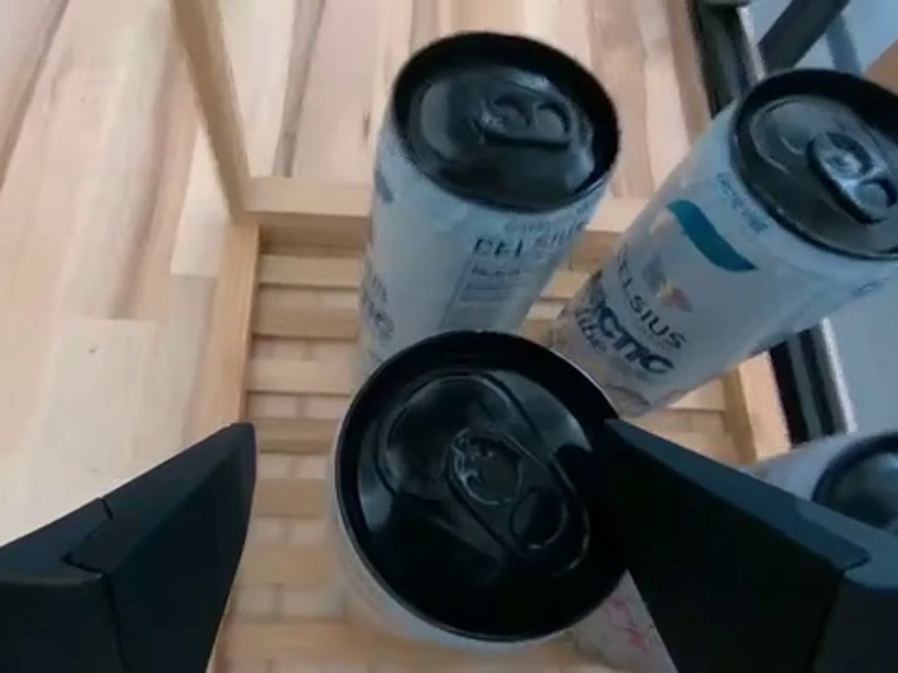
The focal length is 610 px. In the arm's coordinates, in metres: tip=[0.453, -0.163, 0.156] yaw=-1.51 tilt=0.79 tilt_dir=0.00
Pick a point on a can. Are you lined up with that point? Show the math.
Can: at (474, 544)
Where the gripper would land if it went straight down: (431, 447)
Offset right in the image ≈ 0.007 m
Offset up in the image ≈ -0.016 m
Image right, in the arm's axes = (cos(yaw), sin(yaw)) = (cos(-1.51), sin(-1.51)) = (0.061, -0.998)
Image up, in the arm's axes = (-sin(yaw), cos(yaw)) = (0.998, 0.061)
Move = offset right × image right + offset up × image up = 0.007 × (0.061, -0.998) + (-0.016) × (0.998, 0.061) = (-0.016, -0.008) m
Target = tip + move = (0.453, -0.163) + (-0.016, -0.008) = (0.437, -0.171) m
Length of the move = √((-0.016)² + (-0.008)²) = 0.018 m
Lined up (within 0.02 m)? 0.018 < 0.02, so yes
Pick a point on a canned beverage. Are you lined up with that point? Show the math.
Canned beverage: at (811, 199)
Where the gripper would land if it went straight down: (431, 447)
Offset right in the image ≈ 0.090 m
Offset up in the image ≈ 0.060 m
Image right, in the arm's axes = (cos(yaw), sin(yaw)) = (cos(-1.51), sin(-1.51)) = (0.061, -0.998)
Image up, in the arm's axes = (-sin(yaw), cos(yaw)) = (0.998, 0.061)
Move = offset right × image right + offset up × image up = 0.090 × (0.061, -0.998) + 0.060 × (0.998, 0.061) = (0.065, -0.086) m
Target = tip + move = (0.453, -0.163) + (0.065, -0.086) = (0.518, -0.249) m
Length of the move = √(0.065² + (-0.086)²) = 0.108 m
Lined up (within 0.02 m)? 0.108 ≥ 0.02, so no
